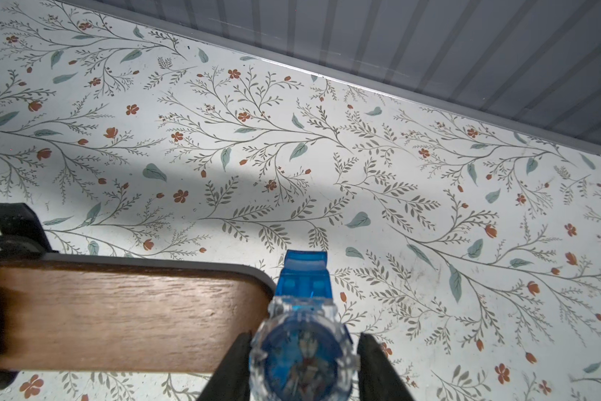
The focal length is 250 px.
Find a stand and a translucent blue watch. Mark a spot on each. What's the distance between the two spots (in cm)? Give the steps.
Stand: pixel (121, 312), depth ≈ 11.0 cm
Translucent blue watch: pixel (302, 367), depth ≈ 8.8 cm
Difference in the image plane ≈ 8.3 cm
Depth difference = 11.0 - 8.8 = 2.2 cm
Straight-line distance = sqrt(difference in the image plane^2 + depth difference^2) = sqrt(8.3^2 + 2.2^2) = 8.6 cm
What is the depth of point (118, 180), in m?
0.289
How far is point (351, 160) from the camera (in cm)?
33.4
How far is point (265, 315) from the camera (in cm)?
11.8
